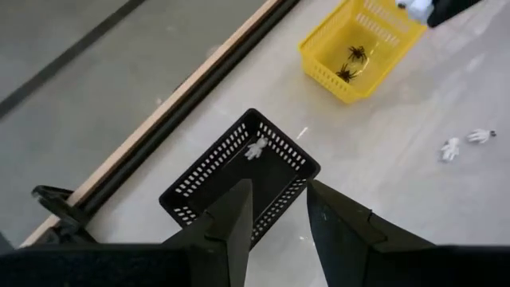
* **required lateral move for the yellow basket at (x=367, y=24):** right
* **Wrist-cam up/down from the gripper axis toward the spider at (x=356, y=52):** up
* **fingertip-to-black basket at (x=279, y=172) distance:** 235 millimeters
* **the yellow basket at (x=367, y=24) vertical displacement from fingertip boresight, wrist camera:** 97 millimeters up
